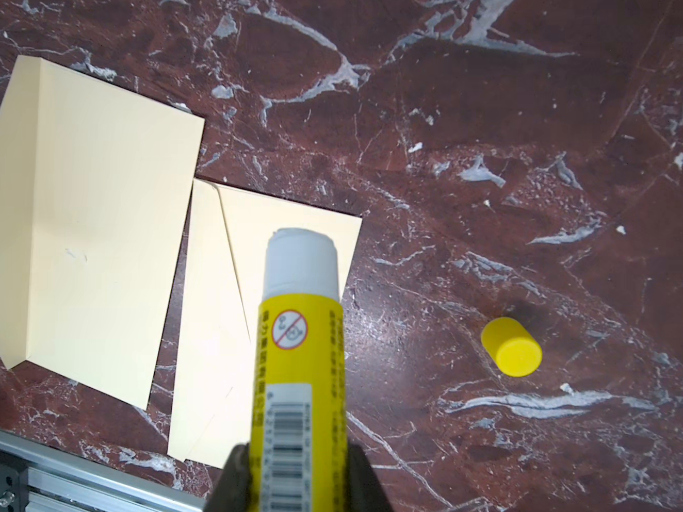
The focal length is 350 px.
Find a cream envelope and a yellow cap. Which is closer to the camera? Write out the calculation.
Cream envelope: at (236, 218), depth ≈ 22.9 cm
Yellow cap: at (510, 344), depth ≈ 20.3 cm
Compare the depths: 20.3 < 22.9
Answer: yellow cap
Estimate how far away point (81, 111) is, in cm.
22.3
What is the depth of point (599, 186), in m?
0.194
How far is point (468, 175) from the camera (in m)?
0.202
